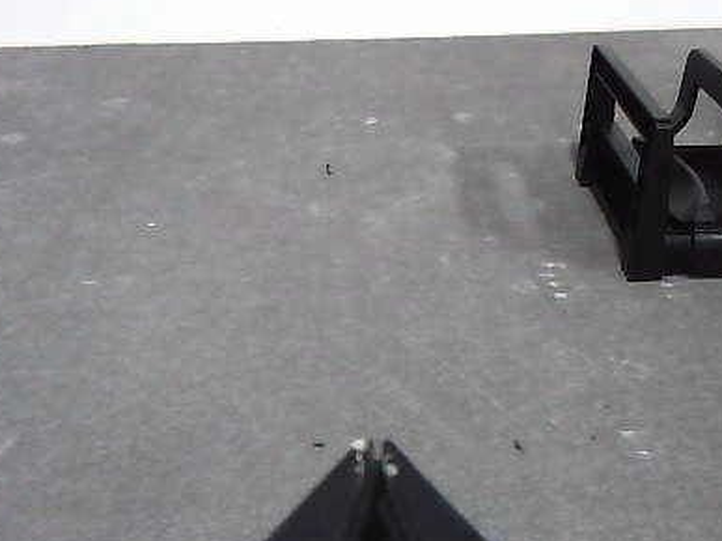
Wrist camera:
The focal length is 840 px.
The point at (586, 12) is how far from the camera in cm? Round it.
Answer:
Close to 77cm.
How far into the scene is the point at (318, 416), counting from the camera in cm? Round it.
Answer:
The point at (318, 416) sits about 32cm away.
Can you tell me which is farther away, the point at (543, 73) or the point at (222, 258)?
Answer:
I'd go with the point at (543, 73).
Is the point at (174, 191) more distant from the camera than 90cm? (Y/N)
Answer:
N
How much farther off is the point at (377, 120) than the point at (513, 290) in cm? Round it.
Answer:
19cm farther.
